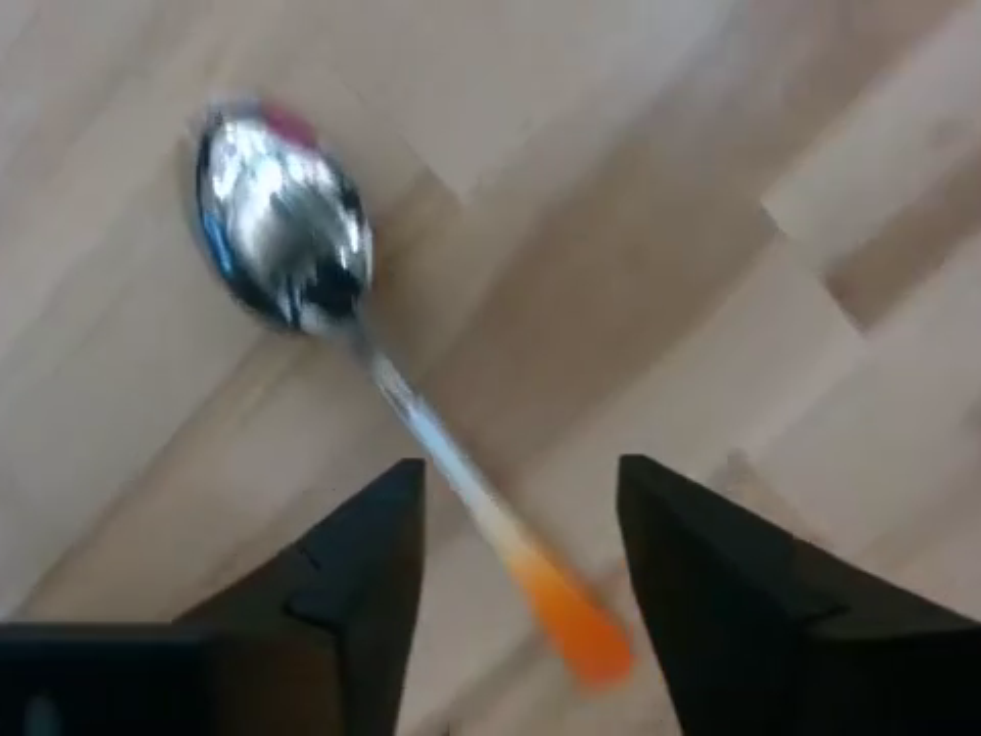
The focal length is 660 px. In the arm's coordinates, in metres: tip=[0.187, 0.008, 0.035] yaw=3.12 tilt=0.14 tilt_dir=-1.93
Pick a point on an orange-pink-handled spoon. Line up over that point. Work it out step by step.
Orange-pink-handled spoon: pixel (395, 399)
Where the gripper would land: (506, 416)
Error right in the picture ≈ -0.025 m
Error up in the picture ≈ 0.004 m
Picture right, in the arm's axes = (cos(yaw), sin(yaw)) = (cos(3.12), sin(3.12)) = (-1.000, 0.022)
Picture up, in the arm's axes = (-sin(yaw), cos(yaw)) = (-0.022, -1.000)
Move = error right × picture right + error up × picture up = -0.025 × (-1.000, 0.022) + 0.004 × (-0.022, -1.000) = (0.025, -0.005) m
Goal = tip + move = (0.187, 0.008) + (0.025, -0.005) = (0.212, 0.003) m
Distance to move = √(0.025² + (-0.005)²) = 0.025 m
Lined up before moving (within 0.02 m)? 0.025 ≥ 0.02, so no
